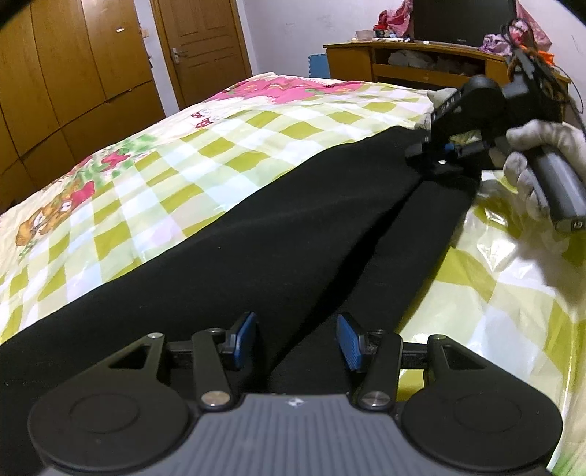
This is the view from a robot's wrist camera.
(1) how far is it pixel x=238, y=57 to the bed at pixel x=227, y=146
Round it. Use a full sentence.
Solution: Going straight from pixel x=238, y=57 to the bed at pixel x=227, y=146 covers 261 cm.
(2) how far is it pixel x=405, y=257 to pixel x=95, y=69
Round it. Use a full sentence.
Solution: Going straight from pixel x=405, y=257 to pixel x=95, y=69 covers 226 cm.
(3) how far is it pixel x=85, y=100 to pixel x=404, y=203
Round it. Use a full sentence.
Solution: Going straight from pixel x=85, y=100 to pixel x=404, y=203 covers 219 cm.
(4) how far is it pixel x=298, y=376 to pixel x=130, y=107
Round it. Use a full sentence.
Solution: Going straight from pixel x=298, y=376 to pixel x=130, y=107 covers 222 cm.
